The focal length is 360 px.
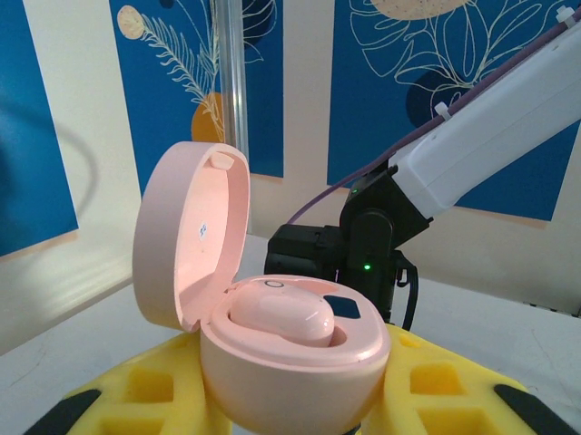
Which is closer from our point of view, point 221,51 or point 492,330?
point 492,330

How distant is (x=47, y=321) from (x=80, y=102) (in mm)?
341

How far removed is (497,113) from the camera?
0.253 metres

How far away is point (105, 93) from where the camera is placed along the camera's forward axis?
56.7 cm

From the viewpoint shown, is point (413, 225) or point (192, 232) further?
point (413, 225)

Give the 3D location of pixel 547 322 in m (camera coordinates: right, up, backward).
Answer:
(0.398, -0.163, -0.548)

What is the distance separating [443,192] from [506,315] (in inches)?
15.81

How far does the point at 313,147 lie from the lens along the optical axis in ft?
2.555

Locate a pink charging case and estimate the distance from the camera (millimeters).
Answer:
(292, 367), 57 millimeters

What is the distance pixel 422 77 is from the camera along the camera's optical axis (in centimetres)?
63.0

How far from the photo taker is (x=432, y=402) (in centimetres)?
5.7

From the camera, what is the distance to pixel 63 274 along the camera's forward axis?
55.8cm

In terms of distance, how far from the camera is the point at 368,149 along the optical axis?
2.364ft

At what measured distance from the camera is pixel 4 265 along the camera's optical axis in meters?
0.486

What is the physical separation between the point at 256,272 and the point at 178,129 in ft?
1.070

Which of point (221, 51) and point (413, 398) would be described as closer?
point (413, 398)

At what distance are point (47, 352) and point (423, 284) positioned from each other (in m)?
0.602

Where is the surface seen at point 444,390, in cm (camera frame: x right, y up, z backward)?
(3.0, -3.4, -6.9)

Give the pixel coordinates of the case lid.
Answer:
(186, 237)
